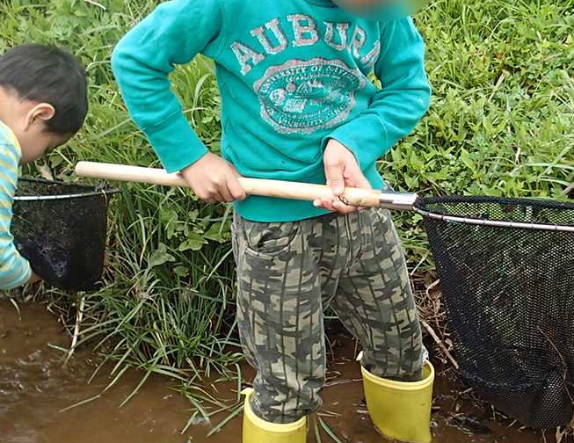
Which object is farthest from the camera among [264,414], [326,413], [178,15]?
[326,413]

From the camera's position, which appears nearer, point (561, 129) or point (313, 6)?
point (313, 6)

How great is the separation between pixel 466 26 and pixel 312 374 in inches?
62.1

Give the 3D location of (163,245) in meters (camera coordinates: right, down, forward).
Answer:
(-0.40, 0.08, 2.89)

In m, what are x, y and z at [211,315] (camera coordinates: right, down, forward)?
(-0.26, 0.31, 3.00)

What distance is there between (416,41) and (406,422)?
1101mm

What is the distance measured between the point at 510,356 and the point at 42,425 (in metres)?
1.44

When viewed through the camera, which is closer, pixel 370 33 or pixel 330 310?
pixel 370 33

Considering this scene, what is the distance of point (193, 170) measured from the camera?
6.87 feet

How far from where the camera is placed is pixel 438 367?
294 centimetres

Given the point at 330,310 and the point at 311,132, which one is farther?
the point at 330,310

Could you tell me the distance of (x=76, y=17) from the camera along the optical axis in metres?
3.48

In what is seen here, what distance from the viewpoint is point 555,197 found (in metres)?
2.72

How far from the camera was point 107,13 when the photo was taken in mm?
3473

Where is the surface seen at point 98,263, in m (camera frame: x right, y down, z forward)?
(-0.59, 0.13, 2.75)

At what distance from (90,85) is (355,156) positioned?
61.0 inches

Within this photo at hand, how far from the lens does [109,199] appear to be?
3007mm

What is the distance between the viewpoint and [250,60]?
196 cm

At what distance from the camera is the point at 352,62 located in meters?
2.03

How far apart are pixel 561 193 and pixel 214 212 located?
3.54ft

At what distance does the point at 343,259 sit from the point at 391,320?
262 mm

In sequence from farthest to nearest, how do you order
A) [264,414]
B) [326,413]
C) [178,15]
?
[326,413] → [264,414] → [178,15]

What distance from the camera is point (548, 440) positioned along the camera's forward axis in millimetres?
2748
